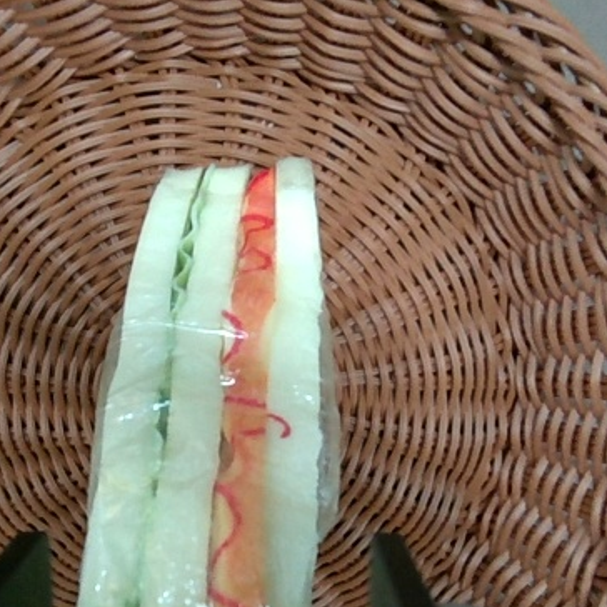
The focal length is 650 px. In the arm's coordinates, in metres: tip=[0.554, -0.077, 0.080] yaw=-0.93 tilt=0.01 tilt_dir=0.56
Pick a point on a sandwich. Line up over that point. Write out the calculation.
Sandwich: pixel (215, 489)
Spot straight below the gripper: (215, 552)
Offset right in the picture ≈ 0.002 m
Offset up in the picture ≈ 0.026 m
Picture right, in the arm's axes = (cos(yaw), sin(yaw)) = (cos(-0.93), sin(-0.93)) = (0.598, -0.802)
Picture up, in the arm's axes = (-sin(yaw), cos(yaw)) = (0.802, 0.598)
Move = offset right × picture right + offset up × picture up = 0.002 × (0.598, -0.802) + 0.026 × (0.802, 0.598) = (0.022, 0.014) m
Goal = tip + move = (0.554, -0.077) + (0.022, 0.014) = (0.576, -0.063) m
Distance to move = √(0.022² + 0.014²) = 0.026 m
Already lined up (within 0.02 m)? 0.026 ≥ 0.02, so no
